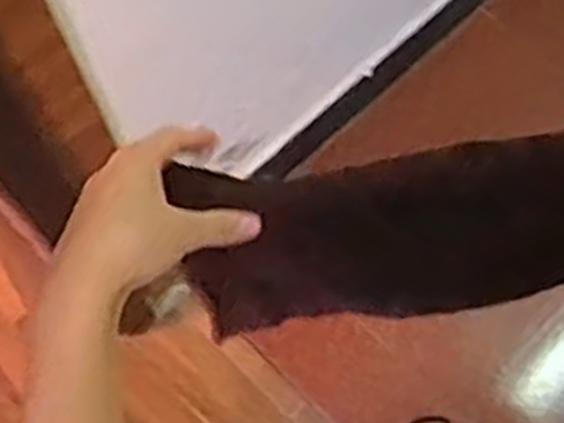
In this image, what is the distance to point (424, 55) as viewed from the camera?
1.552 m

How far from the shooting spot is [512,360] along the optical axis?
1.415m

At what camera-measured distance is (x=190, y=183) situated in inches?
21.70

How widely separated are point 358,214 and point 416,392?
90.3 cm

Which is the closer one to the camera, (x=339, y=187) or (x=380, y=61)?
(x=339, y=187)

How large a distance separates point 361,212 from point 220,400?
35.88 inches

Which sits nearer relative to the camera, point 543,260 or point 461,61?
point 543,260

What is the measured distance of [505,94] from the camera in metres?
1.621

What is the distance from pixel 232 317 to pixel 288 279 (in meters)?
0.051

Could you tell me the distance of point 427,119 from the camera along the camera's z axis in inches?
62.59

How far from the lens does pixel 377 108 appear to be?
1559 mm

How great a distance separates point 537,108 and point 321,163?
0.402 metres

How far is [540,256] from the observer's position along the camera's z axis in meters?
0.594

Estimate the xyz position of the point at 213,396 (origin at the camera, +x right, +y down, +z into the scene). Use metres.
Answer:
(-0.100, 0.270, 1.411)

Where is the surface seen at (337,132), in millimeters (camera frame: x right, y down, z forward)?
(89, -127, 1553)

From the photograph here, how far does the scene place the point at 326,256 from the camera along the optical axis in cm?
58.8

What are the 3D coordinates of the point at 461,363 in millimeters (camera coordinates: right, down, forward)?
(265, 225, 1417)

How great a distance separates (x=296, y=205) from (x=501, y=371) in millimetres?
956

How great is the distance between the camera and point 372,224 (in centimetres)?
56.4

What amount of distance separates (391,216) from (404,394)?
898 millimetres

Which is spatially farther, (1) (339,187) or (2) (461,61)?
(2) (461,61)

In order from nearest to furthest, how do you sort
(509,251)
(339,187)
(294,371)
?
(339,187) < (509,251) < (294,371)

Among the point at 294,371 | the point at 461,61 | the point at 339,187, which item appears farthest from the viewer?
the point at 461,61
